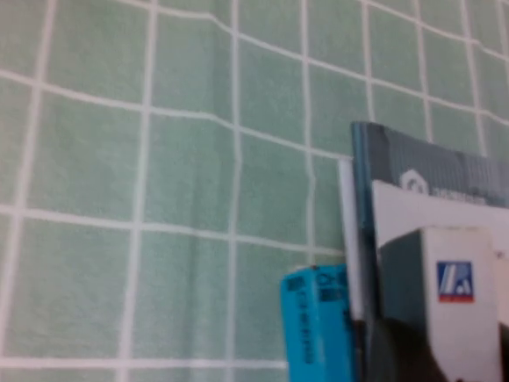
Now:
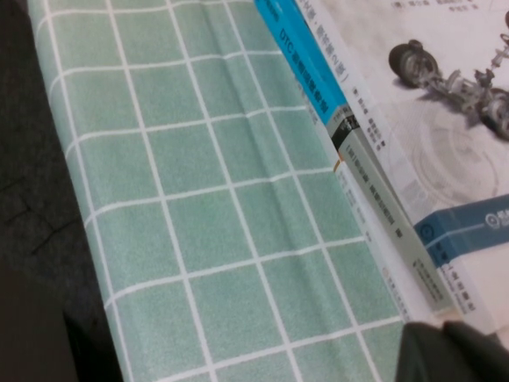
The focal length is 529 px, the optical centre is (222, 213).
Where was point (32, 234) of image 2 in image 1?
out of view
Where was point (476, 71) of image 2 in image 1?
out of view
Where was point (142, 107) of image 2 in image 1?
out of view
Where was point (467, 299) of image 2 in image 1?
out of view
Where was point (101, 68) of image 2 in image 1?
out of view
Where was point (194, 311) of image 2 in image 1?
out of view
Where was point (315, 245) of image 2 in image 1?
out of view
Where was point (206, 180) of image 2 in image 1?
out of view
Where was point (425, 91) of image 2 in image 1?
out of view
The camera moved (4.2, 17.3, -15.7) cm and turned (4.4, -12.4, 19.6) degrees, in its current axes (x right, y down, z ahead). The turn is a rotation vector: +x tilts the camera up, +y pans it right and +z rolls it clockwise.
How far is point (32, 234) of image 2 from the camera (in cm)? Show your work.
In image 1: out of view, so can't triangulate
Depth by eye ≈ 83.3 cm
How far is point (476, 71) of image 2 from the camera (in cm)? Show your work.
In image 1: out of view, so can't triangulate
Depth by eye ≈ 23.4 cm
